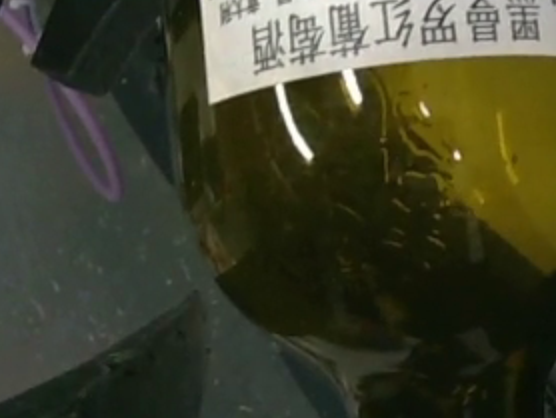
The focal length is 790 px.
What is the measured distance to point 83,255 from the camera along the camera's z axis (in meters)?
0.59

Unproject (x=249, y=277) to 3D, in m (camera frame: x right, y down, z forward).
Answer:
(-0.004, 0.010, 0.114)

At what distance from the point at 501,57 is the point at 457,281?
0.03m

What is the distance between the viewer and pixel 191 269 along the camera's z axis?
1.746 feet

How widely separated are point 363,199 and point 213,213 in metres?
0.03

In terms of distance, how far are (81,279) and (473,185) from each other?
1.727 feet

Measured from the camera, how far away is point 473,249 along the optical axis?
3.84 inches

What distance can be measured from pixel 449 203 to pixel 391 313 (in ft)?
0.06

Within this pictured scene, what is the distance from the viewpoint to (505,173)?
98 mm

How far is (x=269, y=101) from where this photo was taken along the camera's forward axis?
0.349 feet

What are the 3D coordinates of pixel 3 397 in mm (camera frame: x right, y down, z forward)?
(-211, 147, 655)

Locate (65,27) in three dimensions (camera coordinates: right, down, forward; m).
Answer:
(-0.046, -0.040, 0.184)

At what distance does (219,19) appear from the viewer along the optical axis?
0.11m

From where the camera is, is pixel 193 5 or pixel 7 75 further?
pixel 7 75

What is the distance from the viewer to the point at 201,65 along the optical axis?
4.51 inches

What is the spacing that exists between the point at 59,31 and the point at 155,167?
36.3 cm

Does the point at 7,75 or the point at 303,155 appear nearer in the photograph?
the point at 303,155

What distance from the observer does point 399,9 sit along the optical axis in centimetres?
9.9

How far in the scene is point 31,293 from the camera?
0.63 m

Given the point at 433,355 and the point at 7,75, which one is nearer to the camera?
the point at 433,355

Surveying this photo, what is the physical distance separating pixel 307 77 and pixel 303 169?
0.01 metres
